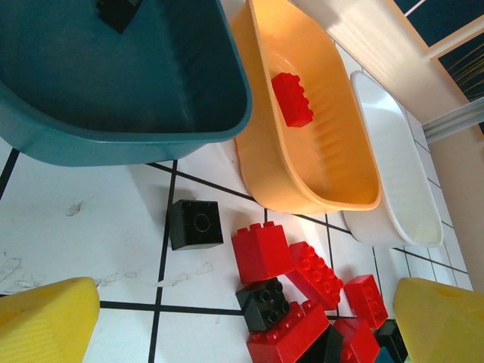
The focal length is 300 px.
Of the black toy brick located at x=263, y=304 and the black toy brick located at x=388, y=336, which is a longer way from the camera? black toy brick located at x=388, y=336
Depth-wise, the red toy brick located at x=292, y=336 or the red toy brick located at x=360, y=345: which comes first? red toy brick located at x=292, y=336
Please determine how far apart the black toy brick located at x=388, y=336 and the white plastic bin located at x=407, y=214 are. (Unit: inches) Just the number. 8
